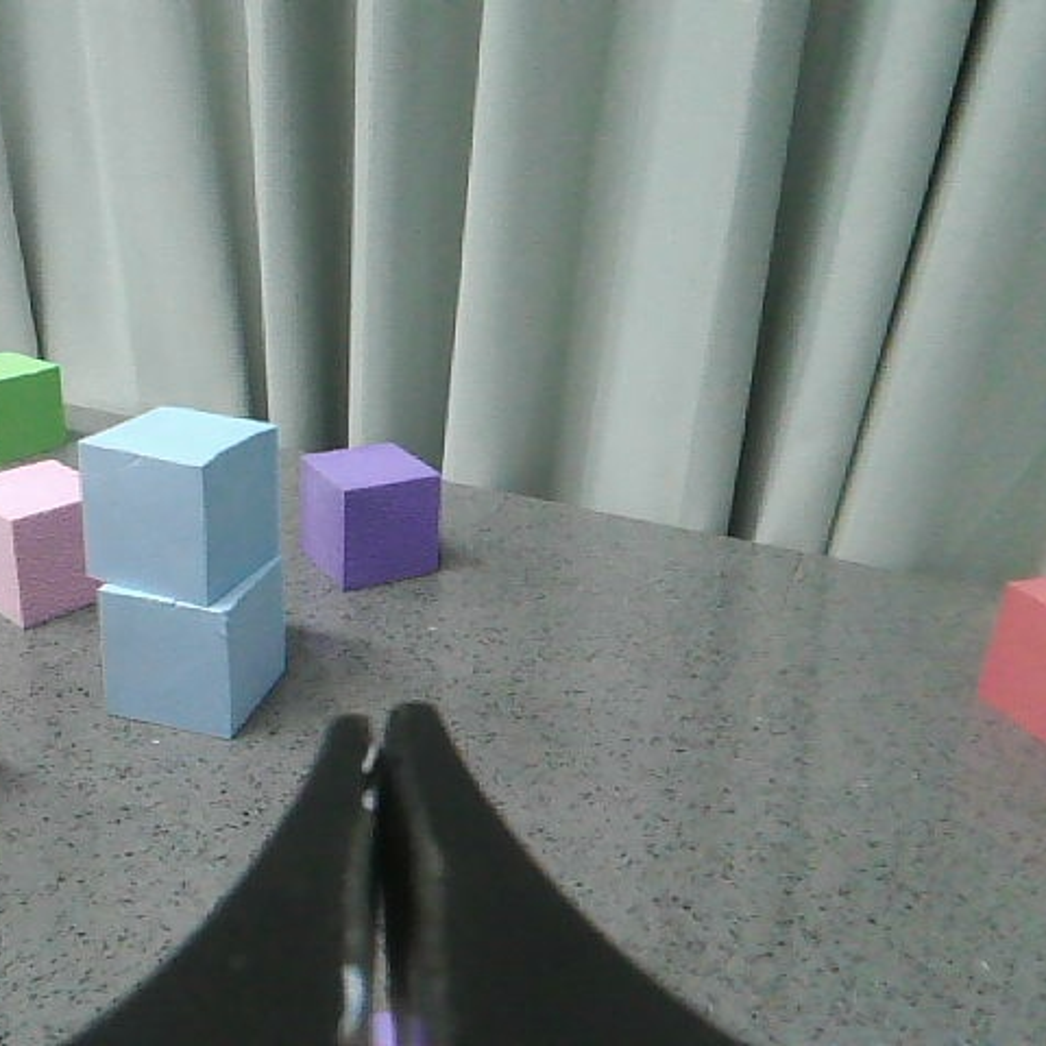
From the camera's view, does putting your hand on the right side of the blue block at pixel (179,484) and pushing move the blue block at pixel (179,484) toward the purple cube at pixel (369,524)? No.
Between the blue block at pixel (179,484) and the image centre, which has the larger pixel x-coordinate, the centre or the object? The centre.
